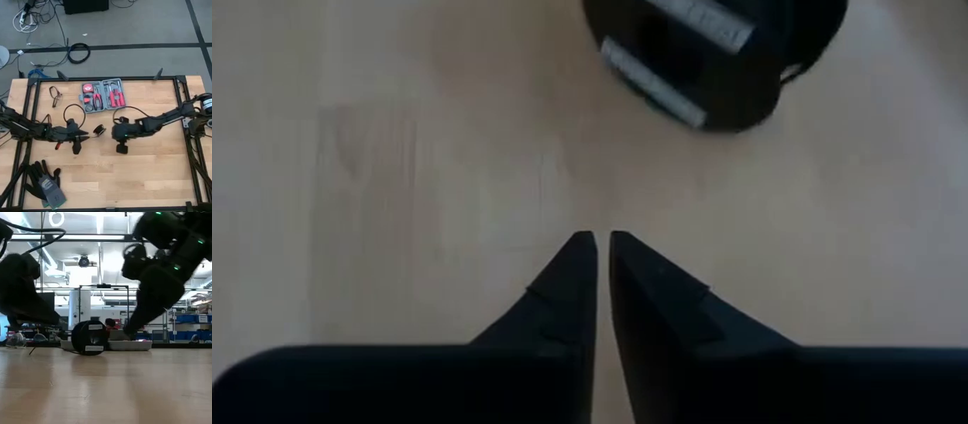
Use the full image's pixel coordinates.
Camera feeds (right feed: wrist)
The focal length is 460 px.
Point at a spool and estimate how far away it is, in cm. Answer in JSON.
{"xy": [717, 9], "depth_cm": 12.1}
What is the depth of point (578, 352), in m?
0.05
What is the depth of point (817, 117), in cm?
16.5
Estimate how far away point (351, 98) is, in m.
0.17
